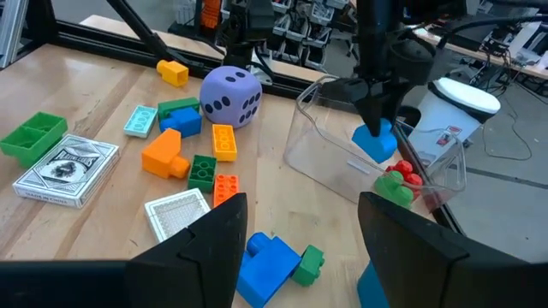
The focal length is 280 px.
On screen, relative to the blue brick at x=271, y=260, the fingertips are higher.
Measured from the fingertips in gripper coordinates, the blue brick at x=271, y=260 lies 1.6cm to the left, 14.9cm down and 13.5cm forward.
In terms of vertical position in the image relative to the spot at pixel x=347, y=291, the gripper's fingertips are further up.
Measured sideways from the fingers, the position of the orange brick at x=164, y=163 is 15.2cm to the left.
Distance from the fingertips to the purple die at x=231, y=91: 35.5cm.
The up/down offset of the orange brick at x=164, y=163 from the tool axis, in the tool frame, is 7.7cm down.
